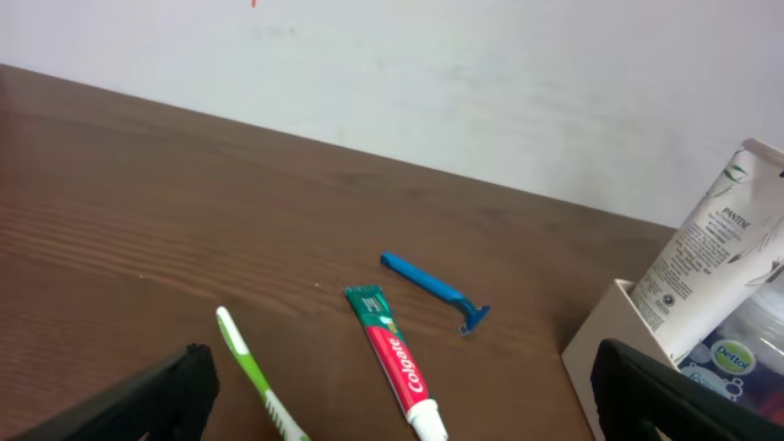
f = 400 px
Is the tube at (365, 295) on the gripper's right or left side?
Left.
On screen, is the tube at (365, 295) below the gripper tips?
No.
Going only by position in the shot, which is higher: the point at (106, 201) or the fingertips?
The point at (106, 201).
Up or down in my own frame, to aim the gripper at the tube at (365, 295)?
Down.
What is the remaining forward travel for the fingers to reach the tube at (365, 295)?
202 millimeters.
